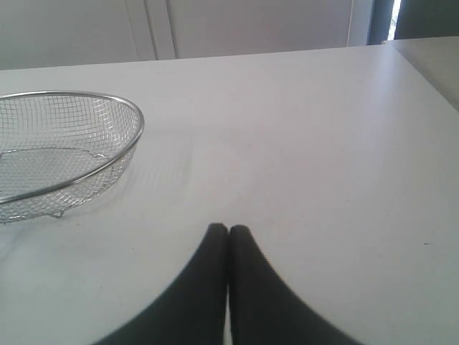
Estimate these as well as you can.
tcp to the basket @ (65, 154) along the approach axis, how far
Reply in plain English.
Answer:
Around 32.8 cm to go.
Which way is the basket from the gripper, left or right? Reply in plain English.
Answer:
For the basket, it's left.
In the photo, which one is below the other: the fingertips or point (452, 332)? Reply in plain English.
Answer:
In the photo, point (452, 332) is below the fingertips.
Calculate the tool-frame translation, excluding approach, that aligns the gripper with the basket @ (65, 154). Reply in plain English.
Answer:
You'd move 20.3 cm to the left and 8.2 cm down.
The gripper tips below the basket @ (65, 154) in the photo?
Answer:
Yes.
